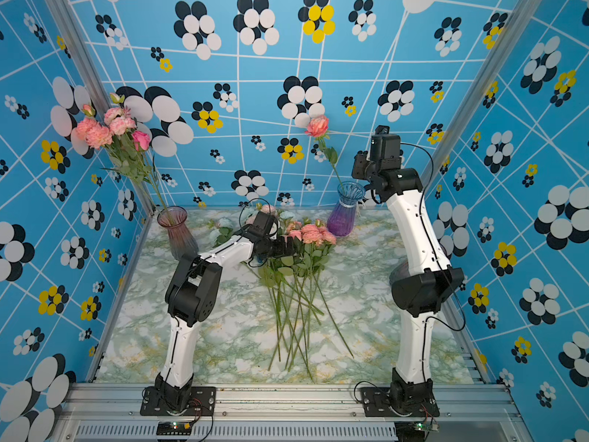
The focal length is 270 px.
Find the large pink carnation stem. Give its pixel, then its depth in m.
(93, 134), 0.745 m
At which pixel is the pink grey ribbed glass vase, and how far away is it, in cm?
(184, 248), 99.2 cm
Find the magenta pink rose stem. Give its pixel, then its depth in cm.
(141, 139), 79.8 cm
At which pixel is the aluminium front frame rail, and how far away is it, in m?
(105, 413), 0.746 m
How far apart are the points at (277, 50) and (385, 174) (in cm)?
49.7
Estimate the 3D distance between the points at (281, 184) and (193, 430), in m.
0.905
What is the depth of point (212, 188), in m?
1.192
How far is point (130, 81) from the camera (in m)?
0.858
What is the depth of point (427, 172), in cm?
109.0
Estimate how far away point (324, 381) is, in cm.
79.1
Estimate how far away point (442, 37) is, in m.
0.764
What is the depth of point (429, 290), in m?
0.534
